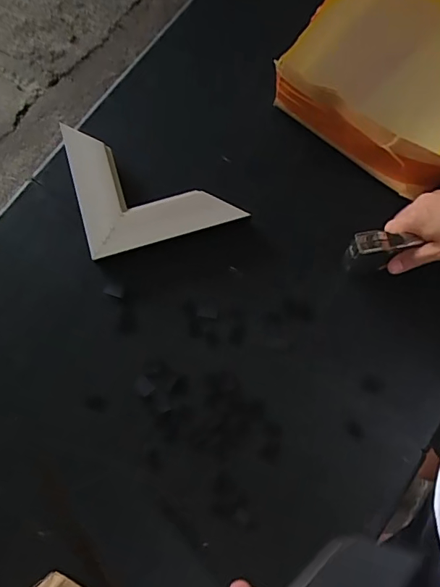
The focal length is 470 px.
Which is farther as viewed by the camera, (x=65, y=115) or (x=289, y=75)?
(x=65, y=115)

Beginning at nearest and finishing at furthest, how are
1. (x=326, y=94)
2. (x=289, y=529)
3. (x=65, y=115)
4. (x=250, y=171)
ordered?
(x=289, y=529)
(x=326, y=94)
(x=250, y=171)
(x=65, y=115)

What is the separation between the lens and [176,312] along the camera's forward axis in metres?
0.574

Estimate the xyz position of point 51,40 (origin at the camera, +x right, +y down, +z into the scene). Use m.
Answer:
(-0.558, -0.839, 1.559)

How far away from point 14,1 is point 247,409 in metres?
1.699

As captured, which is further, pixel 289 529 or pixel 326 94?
pixel 326 94

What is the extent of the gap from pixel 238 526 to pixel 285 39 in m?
0.616

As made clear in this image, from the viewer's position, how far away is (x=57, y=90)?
4.983ft

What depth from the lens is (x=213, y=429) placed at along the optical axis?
1.755ft

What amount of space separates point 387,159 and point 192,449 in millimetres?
407

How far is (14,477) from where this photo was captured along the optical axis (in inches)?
21.27

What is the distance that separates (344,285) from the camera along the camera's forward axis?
1.907 feet

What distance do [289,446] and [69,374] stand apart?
273 mm

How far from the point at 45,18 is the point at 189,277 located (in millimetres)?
1460

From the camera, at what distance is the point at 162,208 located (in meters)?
0.589

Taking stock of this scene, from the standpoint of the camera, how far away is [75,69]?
1529mm

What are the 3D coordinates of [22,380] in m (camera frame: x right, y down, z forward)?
(-0.238, 0.105, 0.564)

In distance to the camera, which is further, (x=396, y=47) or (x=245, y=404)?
(x=396, y=47)

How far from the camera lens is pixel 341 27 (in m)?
0.616

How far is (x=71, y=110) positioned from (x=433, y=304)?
4.426ft

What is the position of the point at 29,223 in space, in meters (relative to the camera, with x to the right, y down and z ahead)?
(-0.241, -0.088, 0.594)

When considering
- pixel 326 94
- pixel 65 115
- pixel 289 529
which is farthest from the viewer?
pixel 65 115

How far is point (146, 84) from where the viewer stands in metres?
0.658
